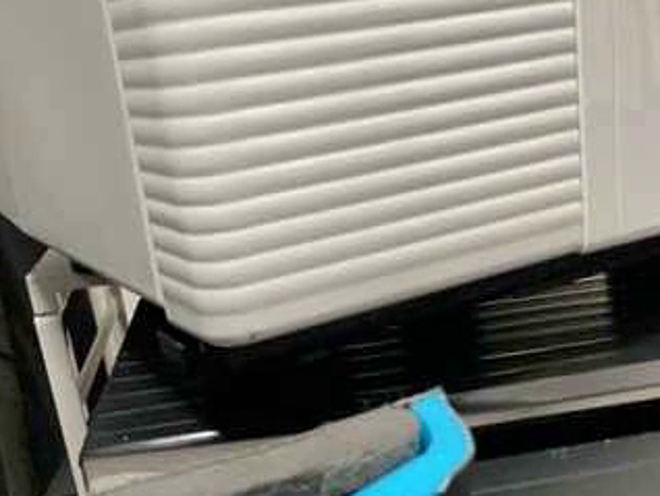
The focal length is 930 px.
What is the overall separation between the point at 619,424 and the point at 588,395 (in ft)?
0.053

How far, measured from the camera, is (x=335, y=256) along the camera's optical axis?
1.015ft

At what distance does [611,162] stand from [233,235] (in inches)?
5.99

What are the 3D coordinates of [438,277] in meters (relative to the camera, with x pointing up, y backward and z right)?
(-0.010, -0.328, 0.038)

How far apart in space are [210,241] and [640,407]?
0.183 m

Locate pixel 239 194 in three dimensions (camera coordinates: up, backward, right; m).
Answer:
(0.017, -0.295, -0.028)

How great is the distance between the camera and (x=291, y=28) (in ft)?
0.952

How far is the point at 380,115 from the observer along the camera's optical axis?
0.305m

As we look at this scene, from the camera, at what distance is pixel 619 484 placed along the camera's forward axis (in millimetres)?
295

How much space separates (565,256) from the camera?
356 mm

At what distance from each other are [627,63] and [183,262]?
7.08 inches

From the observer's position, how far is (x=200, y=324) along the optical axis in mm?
304

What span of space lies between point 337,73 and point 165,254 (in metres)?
0.081

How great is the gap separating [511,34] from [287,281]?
11.4 cm

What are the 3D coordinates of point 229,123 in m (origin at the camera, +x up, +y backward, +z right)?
(0.038, -0.290, -0.031)

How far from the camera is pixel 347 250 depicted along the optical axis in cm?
31.1

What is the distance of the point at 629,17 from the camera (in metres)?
0.348

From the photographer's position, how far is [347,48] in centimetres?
29.7
